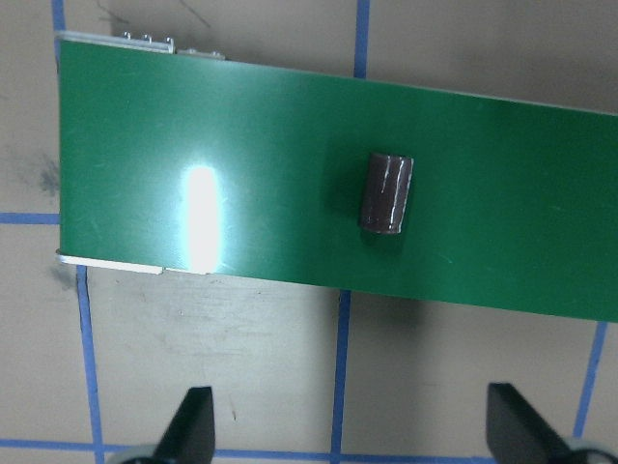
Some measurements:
**Question:** Find the depth of pixel (429,216).
**Answer:** Roughly 32.2 cm.

**Question:** Find the depth of pixel (528,207).
**Answer:** Roughly 32.0 cm.

**Question:** Find the depth of pixel (301,378).
**Answer:** Roughly 43.3 cm.

**Question:** Find the depth of pixel (184,157).
**Answer:** Roughly 31.3 cm.

